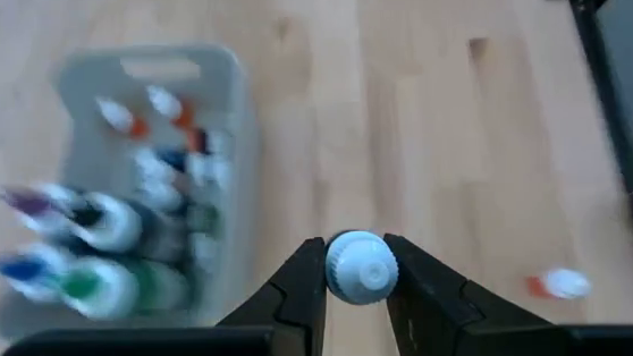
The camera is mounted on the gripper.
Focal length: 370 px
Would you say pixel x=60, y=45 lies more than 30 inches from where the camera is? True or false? False
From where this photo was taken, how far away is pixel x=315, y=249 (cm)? 9.4 centimeters
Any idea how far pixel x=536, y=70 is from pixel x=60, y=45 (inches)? 17.5 inches
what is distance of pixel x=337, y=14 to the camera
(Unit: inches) 13.4 inches
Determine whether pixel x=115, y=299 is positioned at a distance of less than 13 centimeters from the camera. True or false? False
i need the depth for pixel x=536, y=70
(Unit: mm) 304 millimeters
